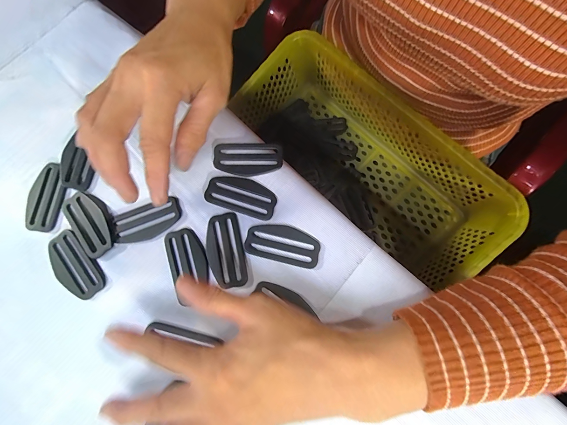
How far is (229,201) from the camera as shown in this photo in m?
0.232

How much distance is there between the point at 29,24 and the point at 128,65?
216 millimetres

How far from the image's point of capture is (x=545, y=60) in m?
0.157

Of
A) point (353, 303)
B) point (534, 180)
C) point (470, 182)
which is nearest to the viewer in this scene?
point (353, 303)

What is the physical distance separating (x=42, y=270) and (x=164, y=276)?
0.328 feet

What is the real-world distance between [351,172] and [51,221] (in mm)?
350

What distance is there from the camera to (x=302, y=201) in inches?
9.12

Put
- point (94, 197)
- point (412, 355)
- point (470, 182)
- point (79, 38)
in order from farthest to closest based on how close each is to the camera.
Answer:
point (470, 182)
point (79, 38)
point (94, 197)
point (412, 355)

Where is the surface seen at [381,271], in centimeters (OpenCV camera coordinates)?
(7.7, 4.7, 21.6)

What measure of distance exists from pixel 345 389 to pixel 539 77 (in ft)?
0.701

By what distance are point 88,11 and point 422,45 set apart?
317mm

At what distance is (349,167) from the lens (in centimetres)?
41.1

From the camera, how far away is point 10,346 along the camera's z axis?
0.690 ft

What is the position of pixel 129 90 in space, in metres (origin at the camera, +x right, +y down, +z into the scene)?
(-0.093, -0.074, 0.167)

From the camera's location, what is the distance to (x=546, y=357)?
0.470 feet

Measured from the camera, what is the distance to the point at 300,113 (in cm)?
42.9

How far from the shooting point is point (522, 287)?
164 millimetres

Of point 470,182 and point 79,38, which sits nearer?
point 79,38

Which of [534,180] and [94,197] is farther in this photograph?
[534,180]

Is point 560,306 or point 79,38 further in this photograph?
point 79,38

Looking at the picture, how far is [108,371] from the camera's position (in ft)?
0.676

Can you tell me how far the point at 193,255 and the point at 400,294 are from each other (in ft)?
0.541

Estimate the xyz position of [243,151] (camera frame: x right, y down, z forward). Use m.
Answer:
(-0.035, -0.053, 0.241)
